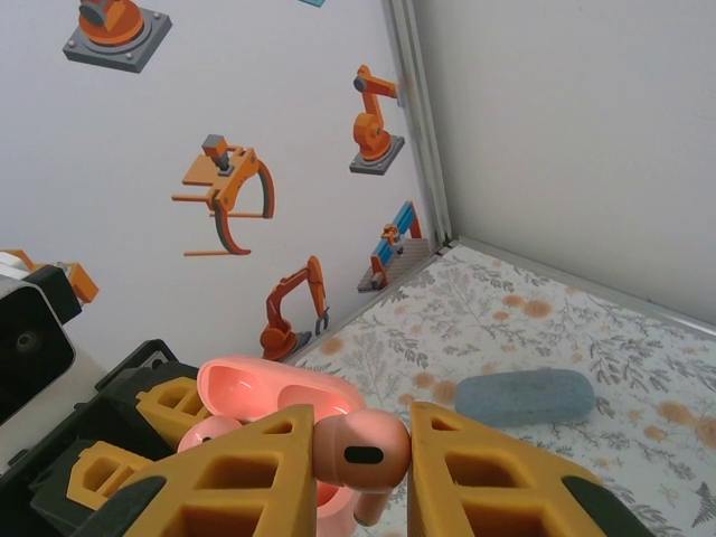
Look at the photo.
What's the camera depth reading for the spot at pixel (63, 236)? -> 54.2 centimeters
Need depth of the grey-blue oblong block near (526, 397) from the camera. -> 51.8 centimeters
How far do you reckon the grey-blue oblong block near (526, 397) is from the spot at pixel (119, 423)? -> 46.0 centimeters
